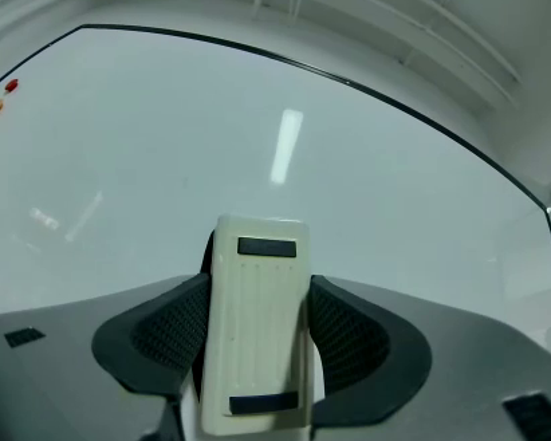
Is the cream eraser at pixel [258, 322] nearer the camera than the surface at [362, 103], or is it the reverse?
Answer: cream eraser at pixel [258, 322]
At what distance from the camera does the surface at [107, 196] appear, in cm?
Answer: 13.0
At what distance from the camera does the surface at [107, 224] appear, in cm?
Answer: 12.3
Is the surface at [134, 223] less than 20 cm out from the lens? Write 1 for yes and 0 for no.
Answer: 1
